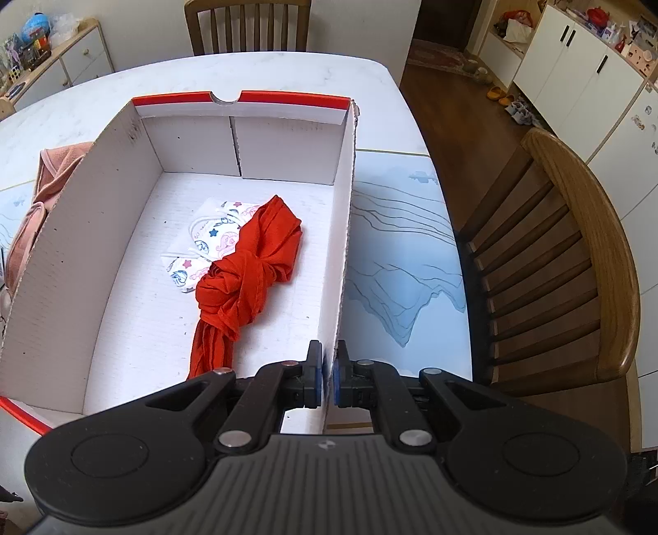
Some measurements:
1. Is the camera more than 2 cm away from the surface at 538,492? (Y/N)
Y
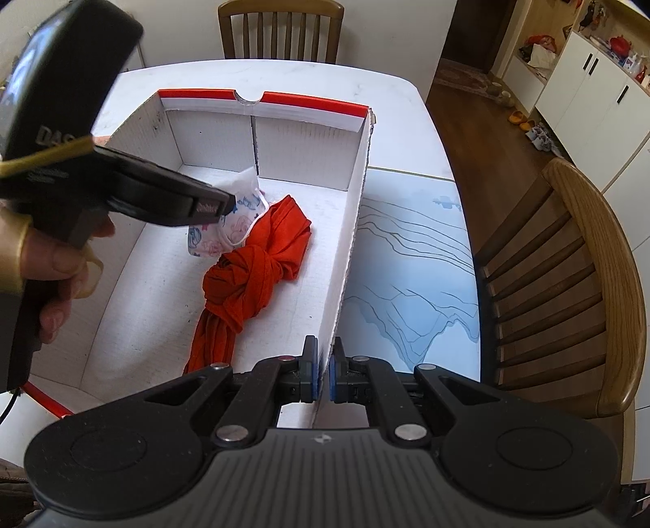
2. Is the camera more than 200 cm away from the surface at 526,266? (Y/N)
N
